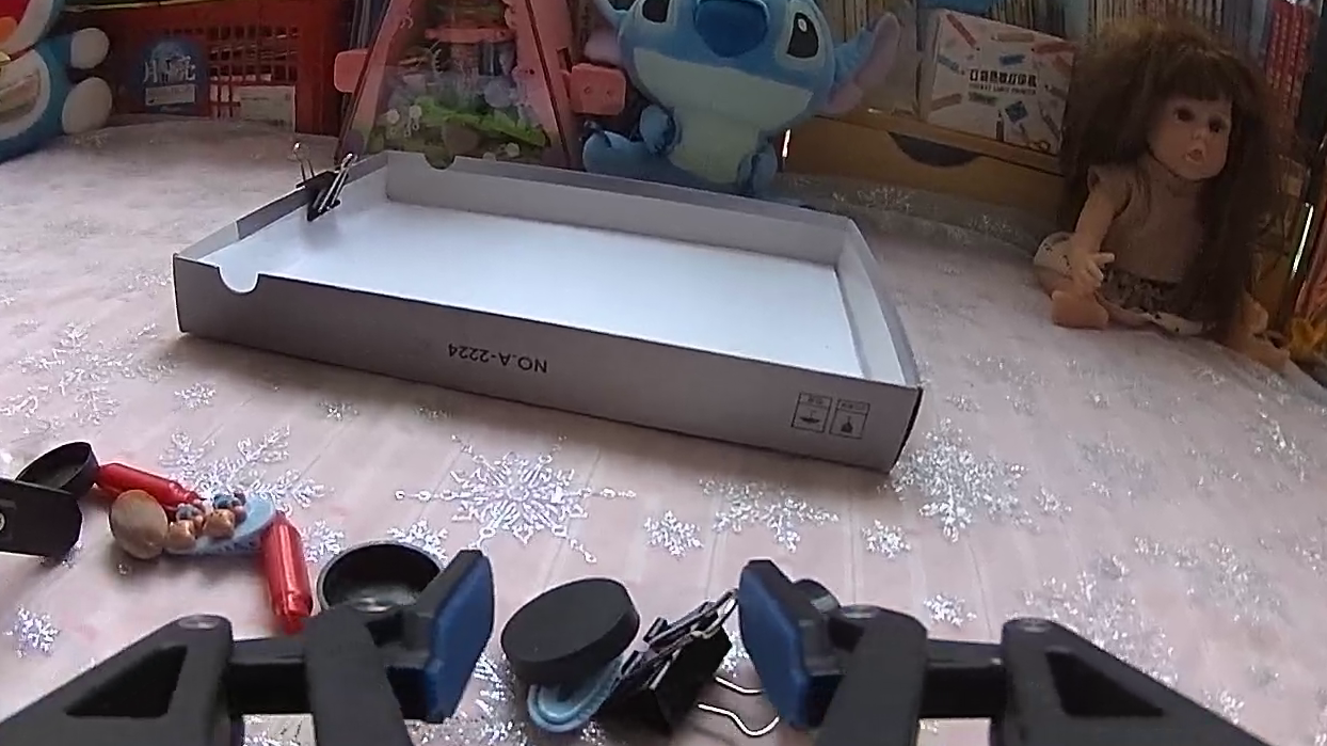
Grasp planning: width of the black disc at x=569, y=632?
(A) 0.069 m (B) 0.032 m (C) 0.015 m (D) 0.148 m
B

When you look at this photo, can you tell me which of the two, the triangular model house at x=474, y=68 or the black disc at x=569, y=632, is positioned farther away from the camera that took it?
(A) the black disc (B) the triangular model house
B

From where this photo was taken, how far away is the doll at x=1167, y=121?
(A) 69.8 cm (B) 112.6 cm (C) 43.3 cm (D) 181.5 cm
C

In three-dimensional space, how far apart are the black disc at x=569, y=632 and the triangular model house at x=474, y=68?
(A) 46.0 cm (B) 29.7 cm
A

